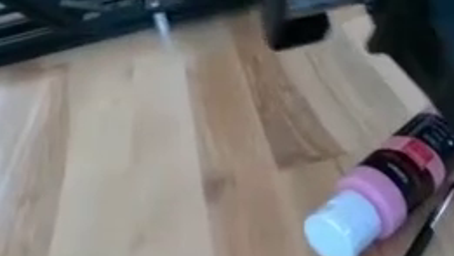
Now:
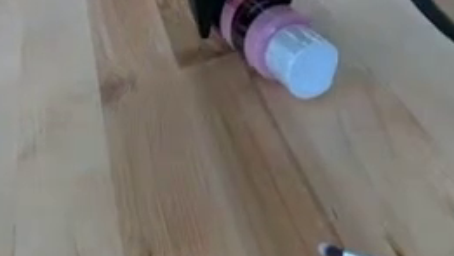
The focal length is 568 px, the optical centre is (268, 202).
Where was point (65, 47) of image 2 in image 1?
[171, 142]
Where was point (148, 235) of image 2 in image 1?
out of view
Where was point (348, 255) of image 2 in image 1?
out of view
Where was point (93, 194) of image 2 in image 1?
out of view
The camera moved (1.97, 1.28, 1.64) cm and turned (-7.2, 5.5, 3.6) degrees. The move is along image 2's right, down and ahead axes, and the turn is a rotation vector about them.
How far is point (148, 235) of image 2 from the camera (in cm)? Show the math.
Same point in image 1: out of view, so can't triangulate
Estimated depth ≈ 21.9 cm
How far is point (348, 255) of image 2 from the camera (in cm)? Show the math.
Same point in image 1: out of view, so can't triangulate
Estimated depth ≈ 19.6 cm
